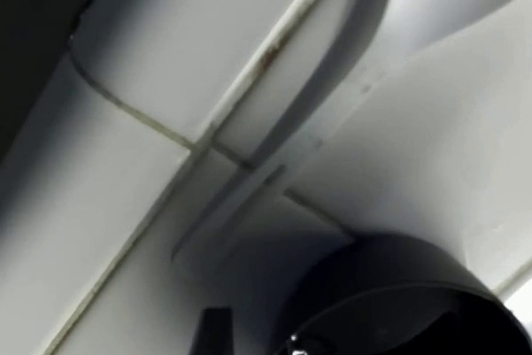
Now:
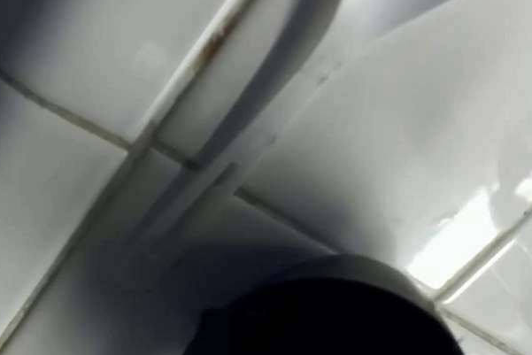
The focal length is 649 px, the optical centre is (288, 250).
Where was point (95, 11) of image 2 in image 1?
[166, 24]
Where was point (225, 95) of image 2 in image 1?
[278, 101]
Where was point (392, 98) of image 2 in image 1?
[435, 109]
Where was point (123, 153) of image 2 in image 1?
[186, 152]
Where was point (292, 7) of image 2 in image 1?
[341, 23]
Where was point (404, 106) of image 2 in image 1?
[447, 117]
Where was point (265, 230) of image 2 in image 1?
[312, 231]
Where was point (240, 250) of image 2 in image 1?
[289, 248]
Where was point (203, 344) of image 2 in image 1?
on the gripper
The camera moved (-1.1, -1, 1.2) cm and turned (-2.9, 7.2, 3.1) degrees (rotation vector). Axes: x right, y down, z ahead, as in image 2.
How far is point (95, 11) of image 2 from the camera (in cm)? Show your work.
Match in image 1: (166, 24)
Lens distortion: small
Without the rotation = (166, 24) rotated by (2.9, -7.2, -3.1) degrees = (62, -12)
Disparity in x = 62 − 95 = -33 px
Pixels from centre = 62 − 288 = -226 px
Depth = (focal length × move right − pixels from centre × move ahead) / disparity = (649 × (-1.1) − (-226) × 1.2) / (-33) = (-713.9 − (-271.2)) / (-33) = -442.7 / (-33) = 13.4 cm
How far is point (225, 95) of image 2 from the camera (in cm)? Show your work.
Match in image 1: (278, 101)
Lens distortion: small
Without the rotation = (278, 101) rotated by (2.9, -7.2, -3.1) degrees = (186, 67)
Disparity in x = 186 − 225 = -39 px
Pixels from centre = 186 − 288 = -102 px
Depth = (focal length × move right − pixels from centre × move ahead) / disparity = (649 × (-1.1) − (-102) × 1.2) / (-39) = (-713.9 − (-122.4)) / (-39) = -591.5 / (-39) = 15.2 cm
